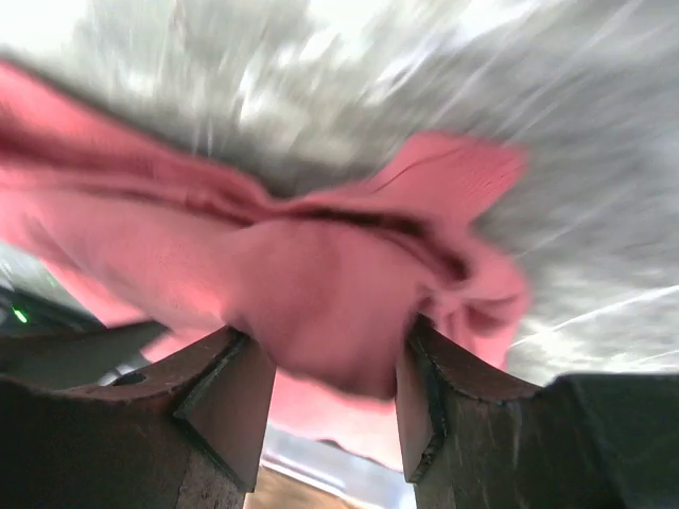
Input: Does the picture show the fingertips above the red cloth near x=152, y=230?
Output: no
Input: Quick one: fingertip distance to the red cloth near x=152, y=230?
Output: 72 mm
